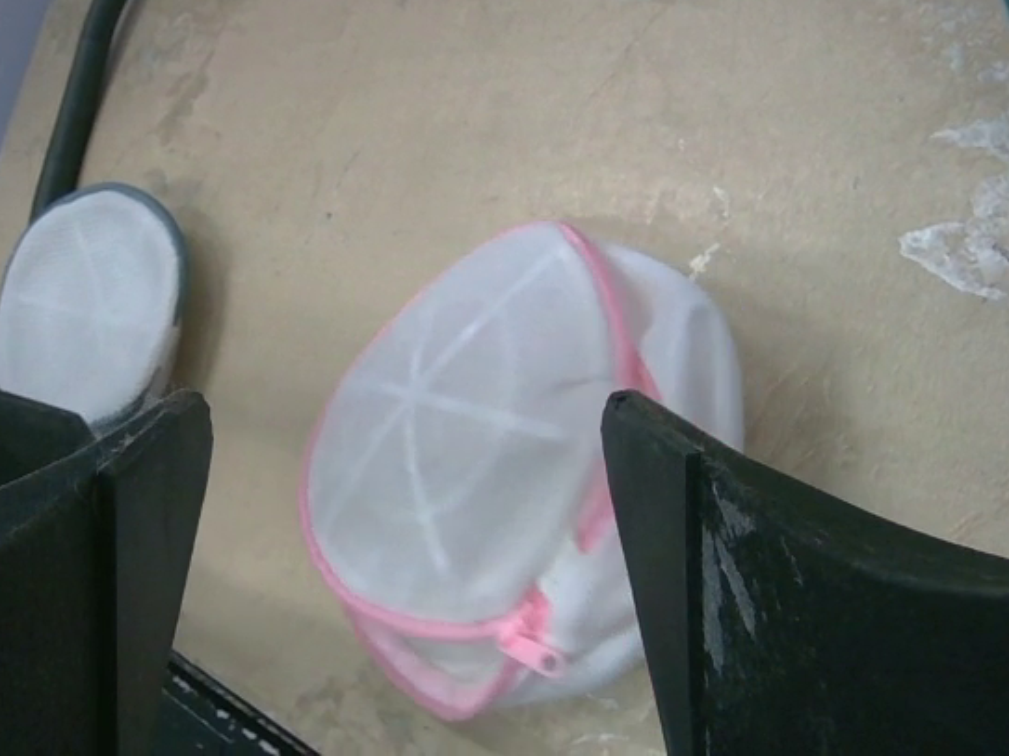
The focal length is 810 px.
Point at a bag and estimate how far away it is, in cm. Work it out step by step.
Location: (485, 443)
Opposite edges: (407, 692), (620, 246)
Apparent span = √((620 − 407)² + (692 − 246)²) = 494 px
True span ≈ 17.7 cm
Distance = focal length × true span / apparent span = 810 × 17.7 / 494 = 29.0 cm
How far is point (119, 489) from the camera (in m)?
0.103
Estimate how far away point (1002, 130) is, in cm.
24.6
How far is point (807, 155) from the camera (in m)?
0.282
